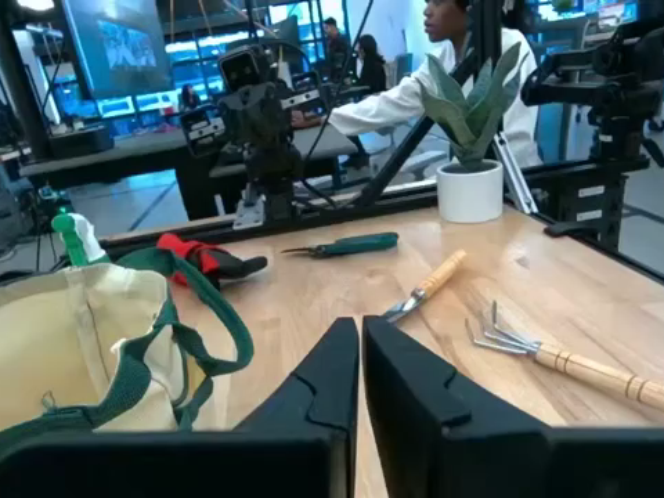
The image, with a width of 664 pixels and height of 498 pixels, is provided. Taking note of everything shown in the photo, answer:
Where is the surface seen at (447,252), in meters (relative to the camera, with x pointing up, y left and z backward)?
(-0.005, -0.147, -0.582)

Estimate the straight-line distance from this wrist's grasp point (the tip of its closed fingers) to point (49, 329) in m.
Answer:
0.277

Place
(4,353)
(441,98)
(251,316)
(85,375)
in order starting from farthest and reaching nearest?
(441,98) → (251,316) → (85,375) → (4,353)

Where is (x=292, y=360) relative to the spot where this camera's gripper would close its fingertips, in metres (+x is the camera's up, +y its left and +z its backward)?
(-0.082, 0.042, -0.300)

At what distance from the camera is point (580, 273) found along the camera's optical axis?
48.4 centimetres

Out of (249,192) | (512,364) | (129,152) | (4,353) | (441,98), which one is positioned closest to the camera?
(4,353)

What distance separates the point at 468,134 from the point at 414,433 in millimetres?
622

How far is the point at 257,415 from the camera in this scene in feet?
0.200

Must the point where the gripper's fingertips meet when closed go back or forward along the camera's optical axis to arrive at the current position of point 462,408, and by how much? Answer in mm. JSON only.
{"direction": "back", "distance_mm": 47}

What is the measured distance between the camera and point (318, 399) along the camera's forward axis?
0.065 metres

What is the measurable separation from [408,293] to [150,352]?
1.119 feet

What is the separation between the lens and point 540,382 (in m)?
0.338

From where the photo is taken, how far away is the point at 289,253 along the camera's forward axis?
65.5 centimetres

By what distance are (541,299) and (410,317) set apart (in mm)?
129

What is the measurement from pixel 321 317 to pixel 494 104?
37.4cm

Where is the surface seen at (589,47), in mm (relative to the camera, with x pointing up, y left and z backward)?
(349, -447, -794)

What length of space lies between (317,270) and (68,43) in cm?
76.8

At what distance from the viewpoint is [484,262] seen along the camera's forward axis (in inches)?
21.28

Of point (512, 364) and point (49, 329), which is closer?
point (49, 329)

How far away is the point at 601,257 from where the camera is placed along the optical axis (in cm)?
51.0

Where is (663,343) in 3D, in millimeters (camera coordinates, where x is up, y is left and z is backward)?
(-75, -261, -361)

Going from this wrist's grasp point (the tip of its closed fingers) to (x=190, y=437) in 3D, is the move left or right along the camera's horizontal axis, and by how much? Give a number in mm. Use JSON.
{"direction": "left", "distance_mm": 16}

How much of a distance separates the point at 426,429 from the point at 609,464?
0.030 meters

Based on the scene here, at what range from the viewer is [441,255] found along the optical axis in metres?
0.580

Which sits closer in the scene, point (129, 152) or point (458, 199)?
point (458, 199)

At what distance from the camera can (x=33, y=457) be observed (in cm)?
3.4

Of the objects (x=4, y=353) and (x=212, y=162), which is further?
(x=212, y=162)
